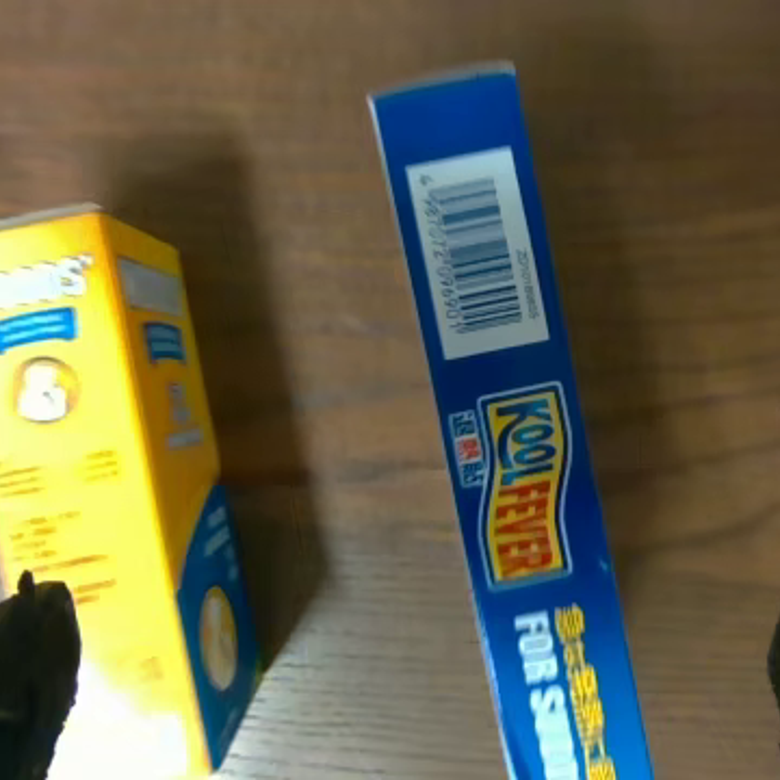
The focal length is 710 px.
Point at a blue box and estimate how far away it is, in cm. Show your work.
Position in the image: (451, 122)
Edges: (445, 446), (581, 419)
Span in the image = sqrt((581 - 445)^2 + (446 - 419)^2) = 139 px
Actual span: about 2.4 cm
Depth = focal length * actual span / span in the image = 710 * 2.4 / 139 = 12.3 cm
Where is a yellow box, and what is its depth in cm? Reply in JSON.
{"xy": [61, 284], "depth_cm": 16.6}
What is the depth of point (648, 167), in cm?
22.1
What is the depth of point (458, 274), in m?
0.121
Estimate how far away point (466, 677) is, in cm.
22.6
